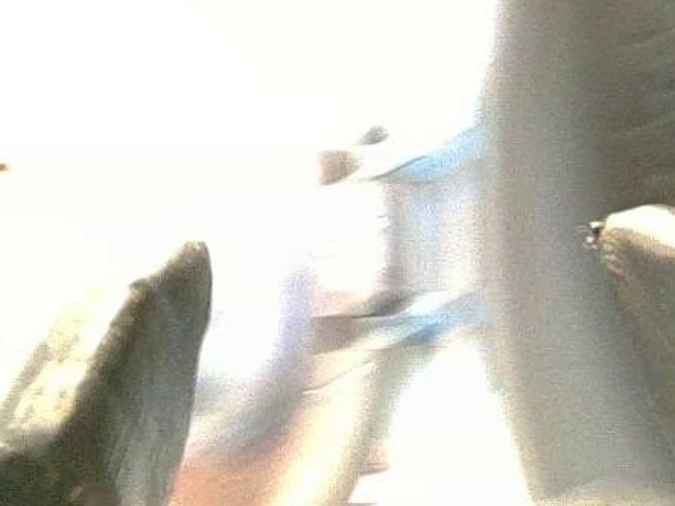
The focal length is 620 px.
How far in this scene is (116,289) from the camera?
0.074 metres

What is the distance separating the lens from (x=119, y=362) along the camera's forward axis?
64 millimetres

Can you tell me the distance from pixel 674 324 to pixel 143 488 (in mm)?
69

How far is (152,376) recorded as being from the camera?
7.2 centimetres

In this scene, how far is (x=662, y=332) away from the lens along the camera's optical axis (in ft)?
0.270

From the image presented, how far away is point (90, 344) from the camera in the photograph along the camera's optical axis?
0.065m

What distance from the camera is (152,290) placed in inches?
2.92

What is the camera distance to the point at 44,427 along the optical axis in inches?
2.29

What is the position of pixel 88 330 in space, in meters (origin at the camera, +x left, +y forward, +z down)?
(0.026, 0.067, 0.008)

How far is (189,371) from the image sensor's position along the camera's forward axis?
3.49 inches

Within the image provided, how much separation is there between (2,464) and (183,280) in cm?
3.3

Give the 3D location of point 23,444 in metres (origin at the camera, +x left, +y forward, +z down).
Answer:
(0.028, 0.057, 0.017)

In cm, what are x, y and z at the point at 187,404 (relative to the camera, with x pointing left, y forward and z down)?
(2.1, 8.9, 2.2)

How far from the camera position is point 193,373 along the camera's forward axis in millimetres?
93
